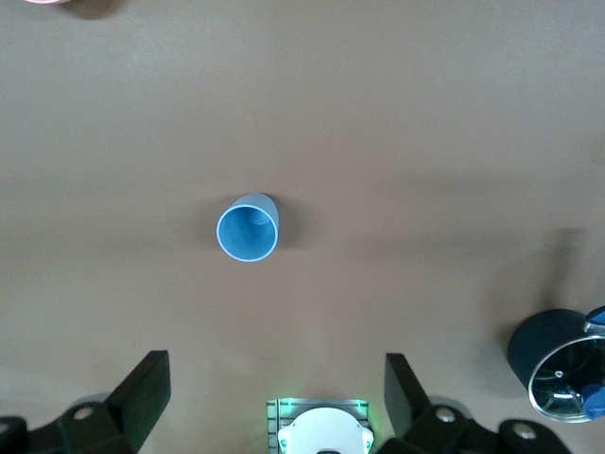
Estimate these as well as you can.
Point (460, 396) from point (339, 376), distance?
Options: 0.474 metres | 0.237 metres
0.237 metres
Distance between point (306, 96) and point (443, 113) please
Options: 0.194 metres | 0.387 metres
0.194 metres
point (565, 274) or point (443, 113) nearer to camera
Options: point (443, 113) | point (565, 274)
point (443, 113)
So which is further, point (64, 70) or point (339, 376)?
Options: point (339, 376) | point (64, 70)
point (339, 376)
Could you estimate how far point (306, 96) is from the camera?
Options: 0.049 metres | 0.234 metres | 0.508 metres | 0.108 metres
0.508 metres
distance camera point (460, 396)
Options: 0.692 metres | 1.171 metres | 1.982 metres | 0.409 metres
0.692 metres
